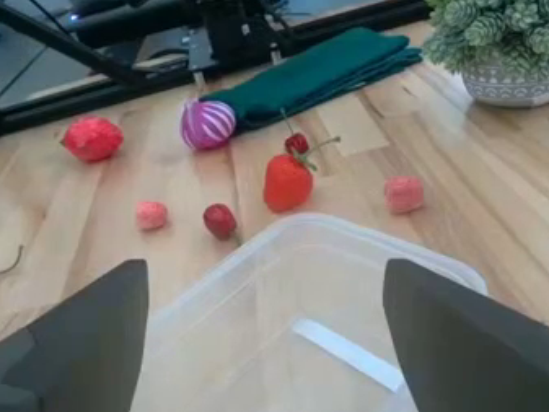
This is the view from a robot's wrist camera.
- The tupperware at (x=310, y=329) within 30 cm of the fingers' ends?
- Yes
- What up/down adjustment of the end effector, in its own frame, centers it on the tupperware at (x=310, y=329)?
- Down: 12.6 cm
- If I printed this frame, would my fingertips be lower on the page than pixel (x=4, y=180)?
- Yes
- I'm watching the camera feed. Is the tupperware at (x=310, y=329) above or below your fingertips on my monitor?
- Below
